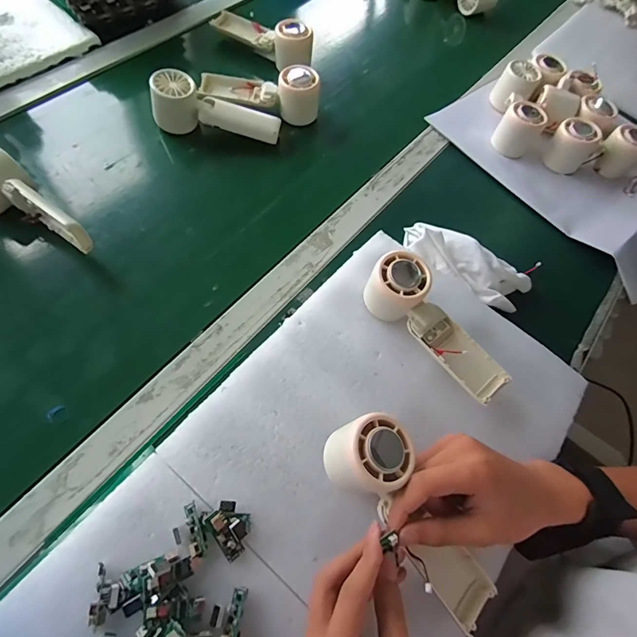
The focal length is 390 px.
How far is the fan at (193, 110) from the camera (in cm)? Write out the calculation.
Opposite edges: (149, 81), (276, 142)
Actual size: about 18.7 cm
Apparent size = sqrt((276 - 149)^2 + (142 - 81)^2) = 141 px
Distance = focal length * actual size / apparent size = 390 * 18.7 / 141 = 51.7 cm
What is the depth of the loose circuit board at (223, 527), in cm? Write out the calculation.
Opposite edges: (208, 513), (243, 551)
Actual size: about 3.8 cm
Apparent size = sqrt((243 - 208)^2 + (551 - 513)^2) = 52 px
Distance = focal length * actual size / apparent size = 390 * 3.8 / 52 = 28.5 cm
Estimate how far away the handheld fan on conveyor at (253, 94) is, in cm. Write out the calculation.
Opposite edges: (199, 85), (319, 97)
Actual size: about 16.6 cm
Apparent size = sqrt((319 - 199)^2 + (97 - 85)^2) = 121 px
Distance = focal length * actual size / apparent size = 390 * 16.6 / 121 = 53.5 cm
